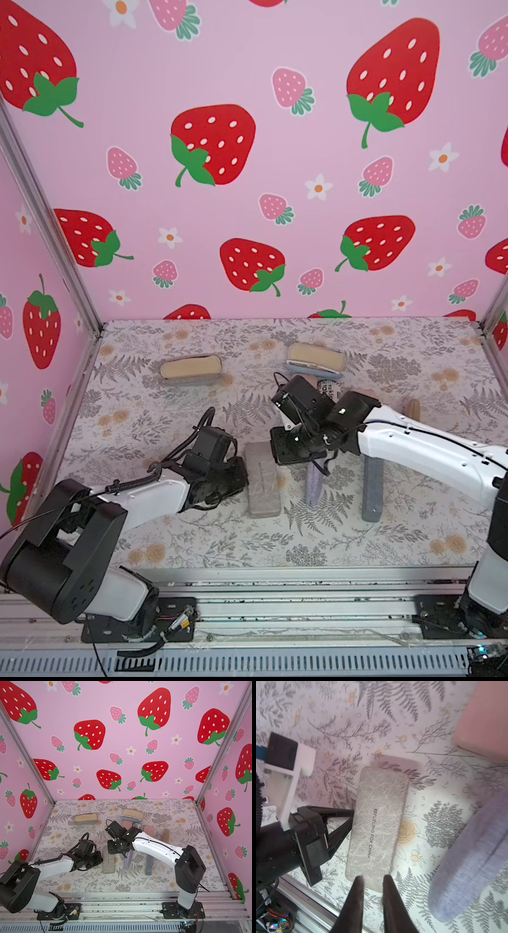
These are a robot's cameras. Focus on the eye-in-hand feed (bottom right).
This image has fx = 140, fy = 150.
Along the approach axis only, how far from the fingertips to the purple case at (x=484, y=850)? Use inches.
about 2.3 in
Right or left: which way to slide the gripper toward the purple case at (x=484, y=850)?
right
